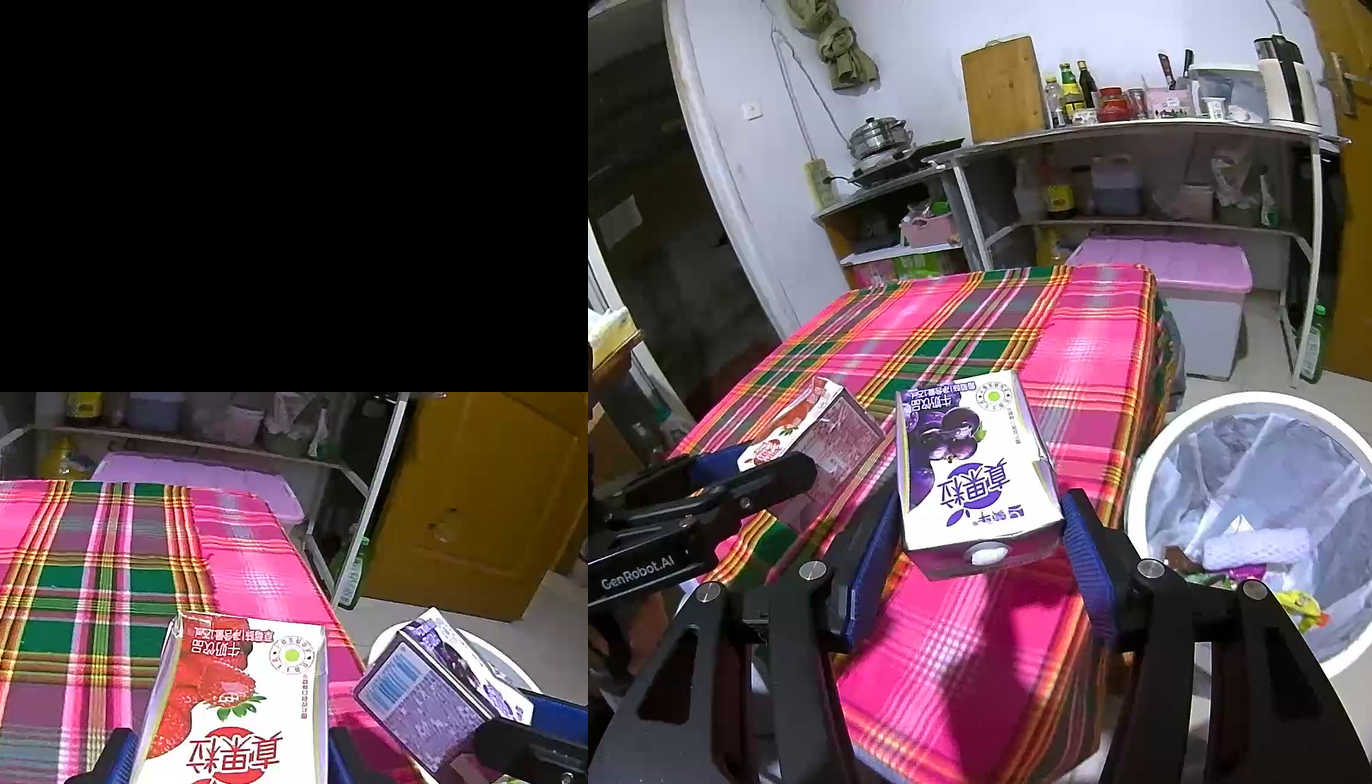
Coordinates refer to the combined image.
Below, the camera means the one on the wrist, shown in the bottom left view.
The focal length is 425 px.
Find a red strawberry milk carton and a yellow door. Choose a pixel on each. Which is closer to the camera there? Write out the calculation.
Red strawberry milk carton: pixel (238, 728), depth ≈ 11.1 cm
Yellow door: pixel (512, 418), depth ≈ 99.4 cm
Comparison: 11.1 < 99.4
Answer: red strawberry milk carton
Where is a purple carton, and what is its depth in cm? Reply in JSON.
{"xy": [432, 699], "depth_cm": 14.5}
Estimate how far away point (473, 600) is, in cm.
141.5
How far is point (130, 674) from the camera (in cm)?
26.0
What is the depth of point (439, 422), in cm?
102.5
